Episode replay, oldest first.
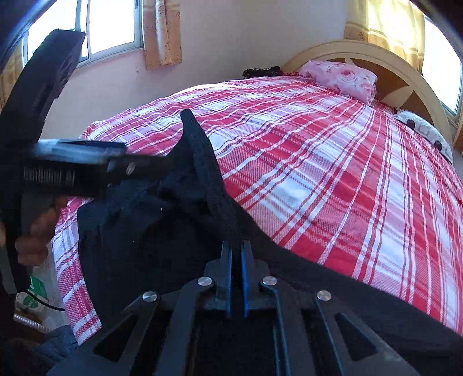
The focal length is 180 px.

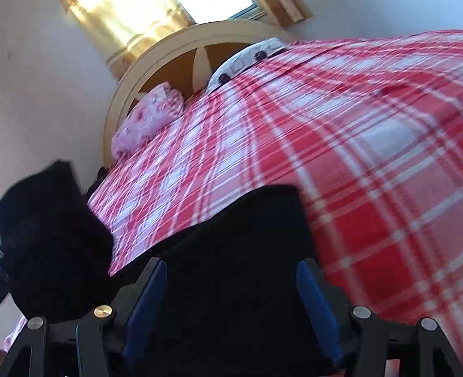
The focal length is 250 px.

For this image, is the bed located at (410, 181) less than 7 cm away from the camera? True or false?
False
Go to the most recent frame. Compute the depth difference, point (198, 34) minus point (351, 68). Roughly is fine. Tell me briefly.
That's about 113 cm.
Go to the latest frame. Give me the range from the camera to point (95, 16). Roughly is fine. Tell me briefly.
Looks like 145 cm.
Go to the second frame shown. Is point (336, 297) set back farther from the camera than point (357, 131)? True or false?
False
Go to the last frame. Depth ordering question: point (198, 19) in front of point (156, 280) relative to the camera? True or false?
False
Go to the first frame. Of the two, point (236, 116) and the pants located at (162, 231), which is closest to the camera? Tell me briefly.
The pants located at (162, 231), I think.
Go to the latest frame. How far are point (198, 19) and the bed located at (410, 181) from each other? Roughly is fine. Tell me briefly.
Roughly 205 cm.
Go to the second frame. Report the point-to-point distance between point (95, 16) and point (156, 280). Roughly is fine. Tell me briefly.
Roughly 226 cm in a straight line.
